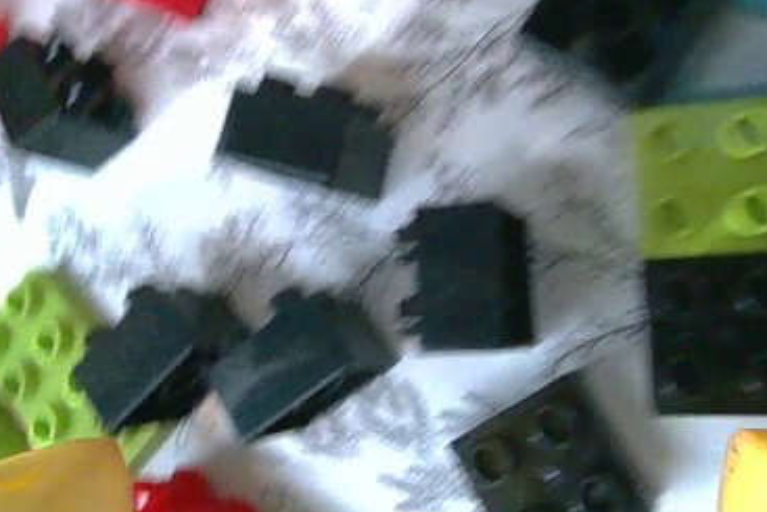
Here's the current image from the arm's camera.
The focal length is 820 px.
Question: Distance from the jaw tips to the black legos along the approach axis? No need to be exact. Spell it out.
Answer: seven centimetres

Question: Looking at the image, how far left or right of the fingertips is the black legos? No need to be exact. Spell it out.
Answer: one centimetre right

